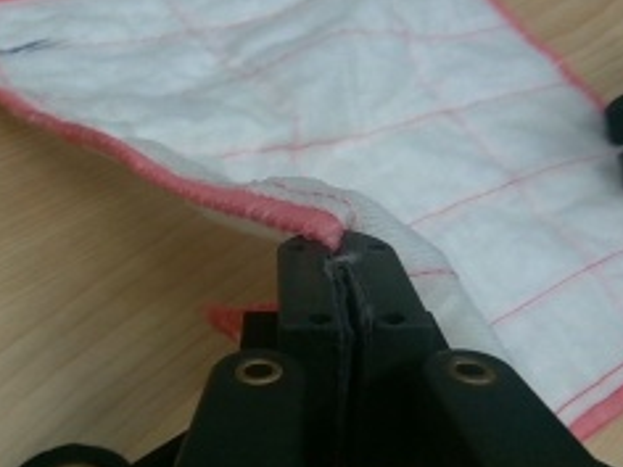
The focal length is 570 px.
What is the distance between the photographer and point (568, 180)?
26.1 cm

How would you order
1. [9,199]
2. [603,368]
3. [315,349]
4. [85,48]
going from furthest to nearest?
[85,48] > [603,368] > [9,199] > [315,349]

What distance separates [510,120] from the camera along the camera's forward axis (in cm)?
27.4

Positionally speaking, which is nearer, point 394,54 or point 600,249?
point 600,249

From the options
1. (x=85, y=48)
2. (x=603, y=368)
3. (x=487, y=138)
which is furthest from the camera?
(x=487, y=138)

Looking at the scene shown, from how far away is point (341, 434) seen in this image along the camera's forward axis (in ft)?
0.266

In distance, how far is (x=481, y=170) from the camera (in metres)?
0.249

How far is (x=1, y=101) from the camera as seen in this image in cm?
19.7

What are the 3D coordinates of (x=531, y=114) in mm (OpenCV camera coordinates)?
(104, -56, 282)

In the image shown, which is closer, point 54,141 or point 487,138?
point 54,141

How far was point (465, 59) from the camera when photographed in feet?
0.965

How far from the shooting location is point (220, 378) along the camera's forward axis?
70 millimetres

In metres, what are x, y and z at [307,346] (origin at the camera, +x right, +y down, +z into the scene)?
(-0.001, 0.016, 0.079)

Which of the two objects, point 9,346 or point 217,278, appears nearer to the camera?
point 9,346

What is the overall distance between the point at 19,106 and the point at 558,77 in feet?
0.845

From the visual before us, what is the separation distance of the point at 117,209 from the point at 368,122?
11.3 cm

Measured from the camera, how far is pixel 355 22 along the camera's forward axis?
0.939 feet

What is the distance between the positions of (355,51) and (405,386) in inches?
8.69

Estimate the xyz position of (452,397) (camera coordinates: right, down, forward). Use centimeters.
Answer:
(1.7, 1.9, 6.8)

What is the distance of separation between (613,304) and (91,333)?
0.191 m

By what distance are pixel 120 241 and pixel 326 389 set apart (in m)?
0.123

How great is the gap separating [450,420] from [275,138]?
6.91 inches

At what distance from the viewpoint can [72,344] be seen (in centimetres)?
15.9
